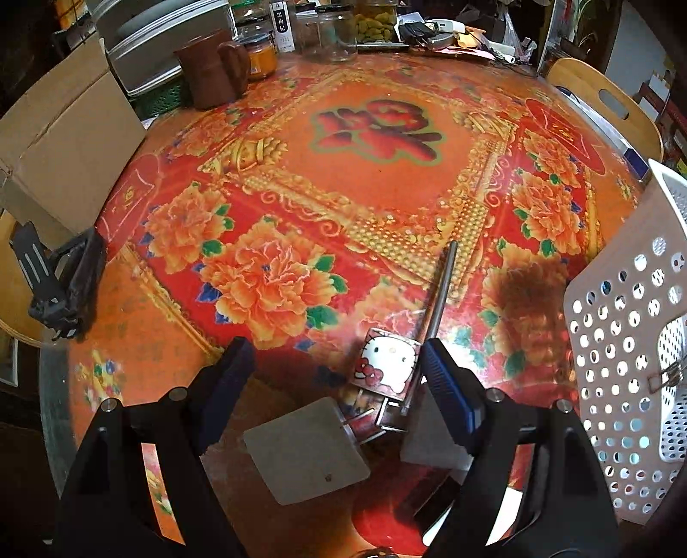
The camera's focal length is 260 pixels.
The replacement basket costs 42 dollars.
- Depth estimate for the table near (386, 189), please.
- roughly 203 mm
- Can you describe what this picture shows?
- A black gripper reaches over a table with a red and orange floral covering, with a small Hello Kitty item between its fingers and jars, a mug, a cardboard box and a basket around the edges.
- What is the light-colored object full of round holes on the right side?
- It is a plastic basket.
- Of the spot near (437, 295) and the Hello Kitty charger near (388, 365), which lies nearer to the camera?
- the Hello Kitty charger
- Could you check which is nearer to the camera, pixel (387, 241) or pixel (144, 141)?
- pixel (387, 241)
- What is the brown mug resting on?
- The floral-patterned table
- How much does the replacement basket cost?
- 42 dollars
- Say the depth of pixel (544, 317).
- roughly 146 mm
